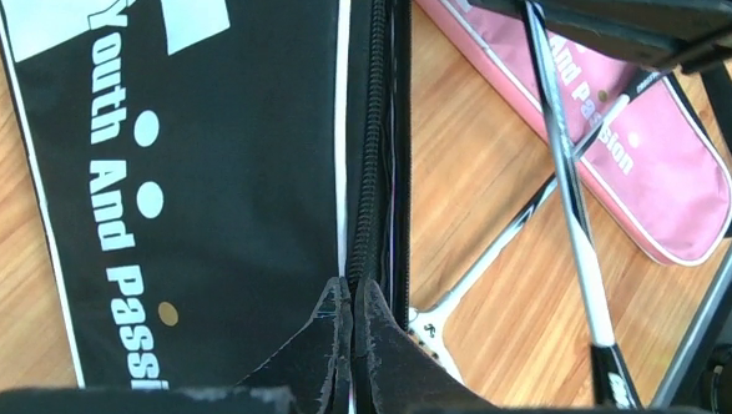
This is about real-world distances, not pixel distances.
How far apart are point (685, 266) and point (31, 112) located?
1.383ft

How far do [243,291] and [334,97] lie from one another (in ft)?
0.219

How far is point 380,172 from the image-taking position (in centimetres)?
15.4

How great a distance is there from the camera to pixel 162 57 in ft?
0.592

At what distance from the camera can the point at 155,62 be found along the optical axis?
0.182 m

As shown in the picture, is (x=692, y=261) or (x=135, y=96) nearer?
(x=135, y=96)

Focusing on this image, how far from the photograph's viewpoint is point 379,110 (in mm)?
154

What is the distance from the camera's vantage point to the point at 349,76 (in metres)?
0.150

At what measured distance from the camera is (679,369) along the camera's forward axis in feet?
1.247

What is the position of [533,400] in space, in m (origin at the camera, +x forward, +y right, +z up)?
(0.323, 0.101, -0.118)

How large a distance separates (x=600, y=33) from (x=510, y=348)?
19.5cm

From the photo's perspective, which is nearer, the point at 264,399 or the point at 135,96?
the point at 264,399

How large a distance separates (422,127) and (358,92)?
166 mm

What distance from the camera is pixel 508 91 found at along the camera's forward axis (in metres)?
0.333

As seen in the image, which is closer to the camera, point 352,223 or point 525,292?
point 352,223

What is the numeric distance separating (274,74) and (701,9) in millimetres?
132

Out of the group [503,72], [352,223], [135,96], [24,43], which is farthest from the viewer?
[503,72]

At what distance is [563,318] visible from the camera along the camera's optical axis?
34.1cm

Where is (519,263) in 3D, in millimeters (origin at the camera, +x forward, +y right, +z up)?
(332, 94, -35)

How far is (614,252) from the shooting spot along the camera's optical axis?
36.8 cm

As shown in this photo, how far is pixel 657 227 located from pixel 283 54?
1.024 ft

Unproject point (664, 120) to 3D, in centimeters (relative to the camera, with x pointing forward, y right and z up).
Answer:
(38.7, 21.2, 6.2)

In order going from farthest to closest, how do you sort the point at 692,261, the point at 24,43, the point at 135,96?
the point at 692,261 → the point at 24,43 → the point at 135,96
